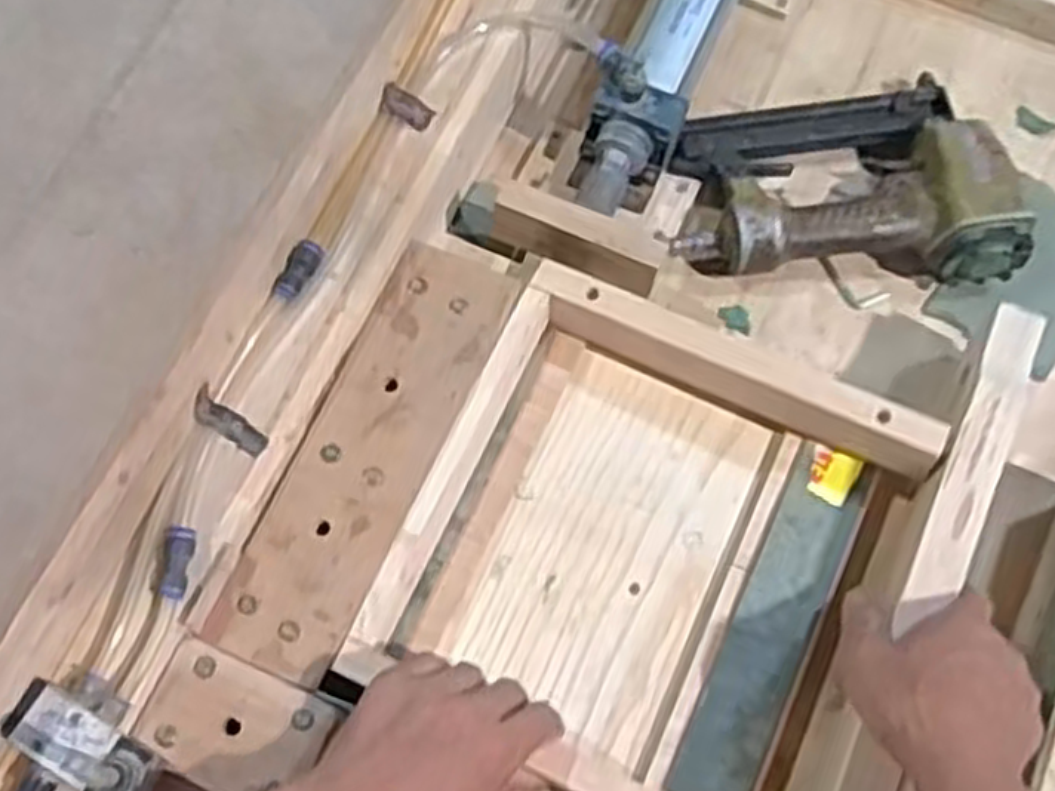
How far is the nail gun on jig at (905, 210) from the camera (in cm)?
73.1
